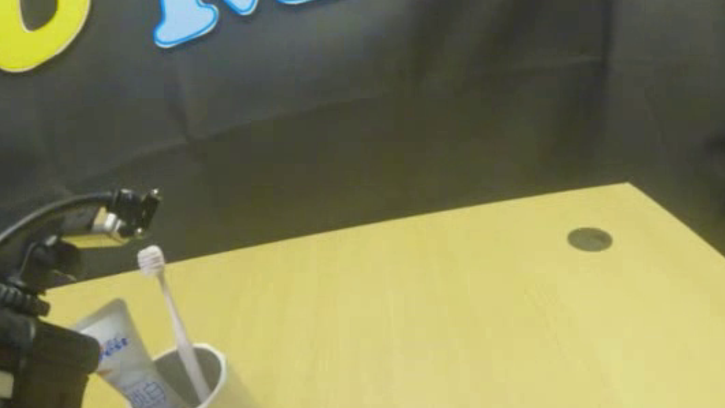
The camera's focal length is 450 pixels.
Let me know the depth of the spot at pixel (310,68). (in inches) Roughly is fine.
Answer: 24 inches
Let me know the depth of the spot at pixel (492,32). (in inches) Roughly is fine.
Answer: 22 inches
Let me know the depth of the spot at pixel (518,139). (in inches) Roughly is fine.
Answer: 24 inches
